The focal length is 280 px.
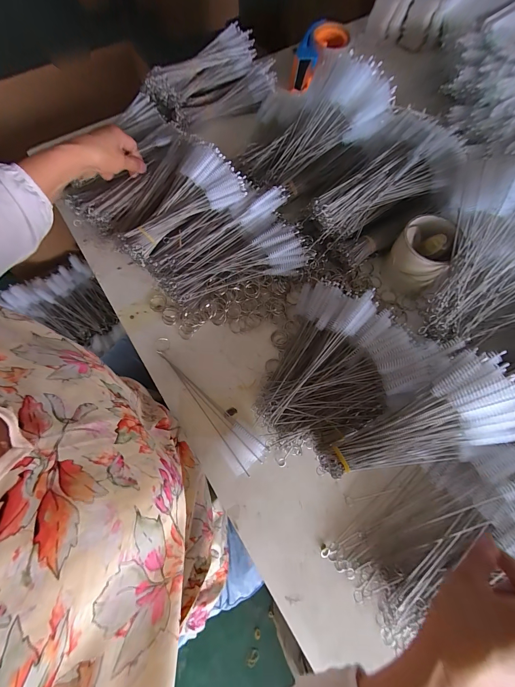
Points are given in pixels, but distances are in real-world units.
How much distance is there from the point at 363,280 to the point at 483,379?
0.722 ft

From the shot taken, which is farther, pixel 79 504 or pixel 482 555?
pixel 482 555

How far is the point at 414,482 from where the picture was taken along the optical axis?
33.6 cm

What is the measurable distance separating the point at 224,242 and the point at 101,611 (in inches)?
16.29

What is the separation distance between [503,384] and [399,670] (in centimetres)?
24.3

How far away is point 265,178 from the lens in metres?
0.48

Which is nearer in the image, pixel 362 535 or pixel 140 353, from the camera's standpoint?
pixel 362 535

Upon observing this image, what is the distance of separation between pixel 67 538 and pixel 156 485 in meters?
0.07

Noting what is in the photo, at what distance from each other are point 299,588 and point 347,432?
0.590 ft

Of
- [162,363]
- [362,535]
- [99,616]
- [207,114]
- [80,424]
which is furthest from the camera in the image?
[207,114]

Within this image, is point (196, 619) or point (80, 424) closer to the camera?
point (80, 424)

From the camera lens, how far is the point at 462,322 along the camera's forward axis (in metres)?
0.36

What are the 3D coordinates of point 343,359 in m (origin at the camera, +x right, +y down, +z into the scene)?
(0.107, 0.019, 0.345)

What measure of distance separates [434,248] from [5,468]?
479 mm

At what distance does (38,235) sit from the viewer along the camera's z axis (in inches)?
14.86

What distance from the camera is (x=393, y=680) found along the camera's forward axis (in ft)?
0.67

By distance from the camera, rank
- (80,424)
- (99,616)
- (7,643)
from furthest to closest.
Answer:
(80,424)
(99,616)
(7,643)

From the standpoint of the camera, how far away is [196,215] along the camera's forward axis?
0.43m

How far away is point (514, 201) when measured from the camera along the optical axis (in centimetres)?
29.5

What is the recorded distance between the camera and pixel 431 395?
0.28 m

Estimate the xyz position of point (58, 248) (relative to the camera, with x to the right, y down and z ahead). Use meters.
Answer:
(-0.530, -0.252, 0.737)

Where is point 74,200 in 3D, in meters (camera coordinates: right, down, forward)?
(-0.295, -0.229, 0.444)

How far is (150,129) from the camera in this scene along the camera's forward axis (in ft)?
1.66
